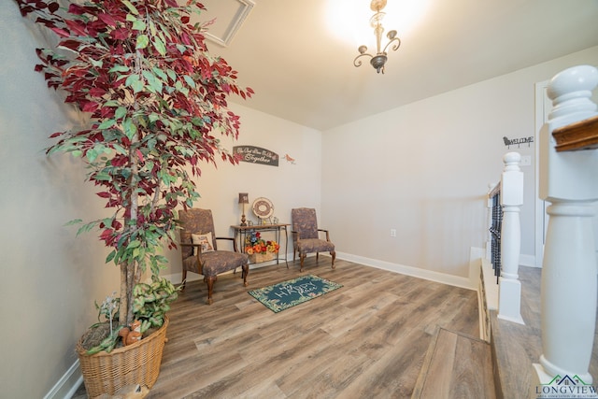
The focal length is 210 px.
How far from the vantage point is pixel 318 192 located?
15.1ft

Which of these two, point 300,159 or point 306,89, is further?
point 300,159

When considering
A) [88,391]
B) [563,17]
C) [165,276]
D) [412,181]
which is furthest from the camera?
[412,181]

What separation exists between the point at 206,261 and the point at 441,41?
3324mm

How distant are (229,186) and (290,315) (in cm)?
215

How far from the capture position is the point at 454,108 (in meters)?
2.86

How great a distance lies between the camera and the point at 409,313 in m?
2.07

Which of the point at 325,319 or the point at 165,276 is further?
the point at 165,276

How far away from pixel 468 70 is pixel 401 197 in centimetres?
179

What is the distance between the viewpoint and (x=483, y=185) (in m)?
2.62

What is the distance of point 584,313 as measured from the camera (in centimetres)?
49

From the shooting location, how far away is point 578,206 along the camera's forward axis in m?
0.49

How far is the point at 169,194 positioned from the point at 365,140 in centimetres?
347

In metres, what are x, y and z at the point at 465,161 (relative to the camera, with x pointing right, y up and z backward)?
(2.24, 0.51, -2.76)

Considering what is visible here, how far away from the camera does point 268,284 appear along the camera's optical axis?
2781 mm

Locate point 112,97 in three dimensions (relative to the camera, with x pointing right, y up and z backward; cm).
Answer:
(-92, 50, -102)

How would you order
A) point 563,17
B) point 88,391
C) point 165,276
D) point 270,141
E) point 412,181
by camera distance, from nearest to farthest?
point 88,391 → point 563,17 → point 165,276 → point 412,181 → point 270,141

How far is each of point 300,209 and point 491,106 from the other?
3.08m

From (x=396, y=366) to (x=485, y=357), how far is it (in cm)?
54

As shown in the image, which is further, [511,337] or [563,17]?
[563,17]

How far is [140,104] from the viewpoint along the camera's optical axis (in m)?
1.07

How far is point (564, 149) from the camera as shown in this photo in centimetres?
48

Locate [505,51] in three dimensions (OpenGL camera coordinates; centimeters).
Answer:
(214, 153, -213)
